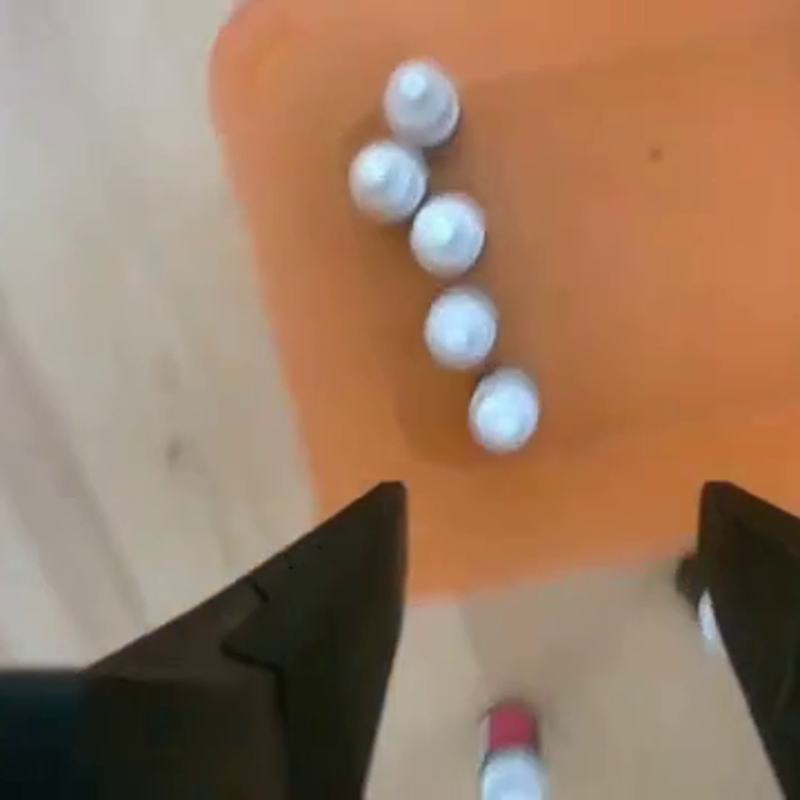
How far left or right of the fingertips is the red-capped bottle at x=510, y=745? left by 0.8 centimetres
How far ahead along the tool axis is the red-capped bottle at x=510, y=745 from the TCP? 6.6 centimetres
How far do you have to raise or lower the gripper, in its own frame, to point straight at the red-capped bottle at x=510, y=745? down by 11.3 centimetres
